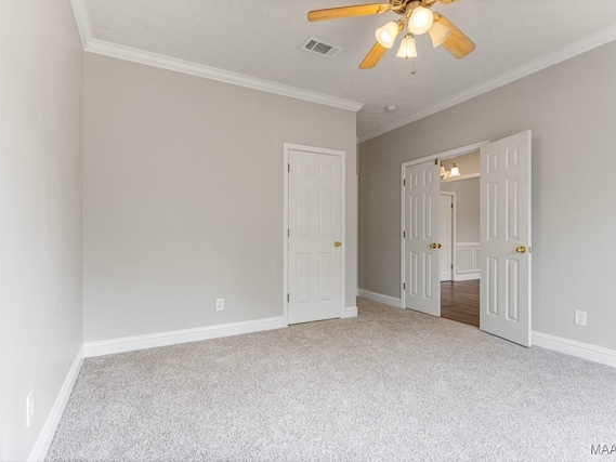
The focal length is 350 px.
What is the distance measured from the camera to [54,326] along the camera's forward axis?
193 centimetres

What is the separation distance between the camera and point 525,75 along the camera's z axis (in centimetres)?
338

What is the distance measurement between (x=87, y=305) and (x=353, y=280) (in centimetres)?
286

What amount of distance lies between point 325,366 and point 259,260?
4.75ft

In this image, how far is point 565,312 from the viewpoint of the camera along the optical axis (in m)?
3.06

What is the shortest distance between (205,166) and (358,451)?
9.23 ft

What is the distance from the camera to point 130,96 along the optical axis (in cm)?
316

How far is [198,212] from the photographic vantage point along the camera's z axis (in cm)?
345

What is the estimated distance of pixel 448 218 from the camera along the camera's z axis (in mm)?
8109

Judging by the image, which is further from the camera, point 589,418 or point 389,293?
point 389,293

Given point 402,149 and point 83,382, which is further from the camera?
point 402,149

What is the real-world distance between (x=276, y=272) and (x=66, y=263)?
2.04 m

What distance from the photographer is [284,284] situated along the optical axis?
3.94 metres

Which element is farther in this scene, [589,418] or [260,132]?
[260,132]

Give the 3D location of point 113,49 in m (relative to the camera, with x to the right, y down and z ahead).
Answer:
(-1.71, -1.60, 3.06)

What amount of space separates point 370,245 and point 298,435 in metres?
3.95

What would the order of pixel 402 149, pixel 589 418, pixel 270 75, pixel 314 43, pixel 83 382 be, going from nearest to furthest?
pixel 589 418 → pixel 83 382 → pixel 314 43 → pixel 270 75 → pixel 402 149

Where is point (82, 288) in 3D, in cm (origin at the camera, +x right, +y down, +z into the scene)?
(-188, 48, 292)

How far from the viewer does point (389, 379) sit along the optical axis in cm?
248

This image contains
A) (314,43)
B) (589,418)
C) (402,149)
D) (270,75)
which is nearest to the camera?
(589,418)

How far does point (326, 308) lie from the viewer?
4.23 metres

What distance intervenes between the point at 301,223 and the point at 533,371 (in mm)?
2588

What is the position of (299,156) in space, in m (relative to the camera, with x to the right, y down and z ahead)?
(-0.10, -0.88, 4.07)
